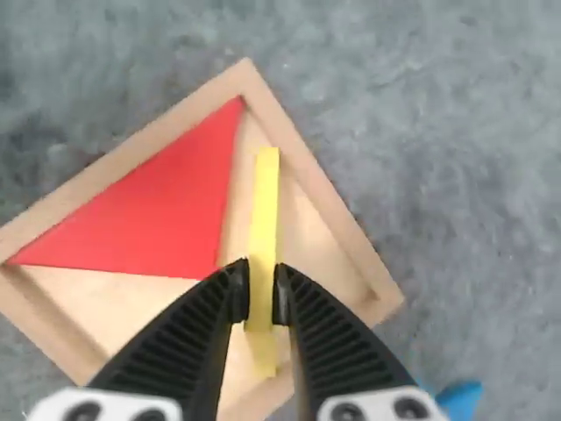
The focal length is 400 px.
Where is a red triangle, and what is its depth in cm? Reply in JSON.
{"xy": [150, 223], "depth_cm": 14.6}
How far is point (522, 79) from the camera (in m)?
0.184
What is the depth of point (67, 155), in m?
0.144
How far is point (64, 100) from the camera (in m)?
0.141
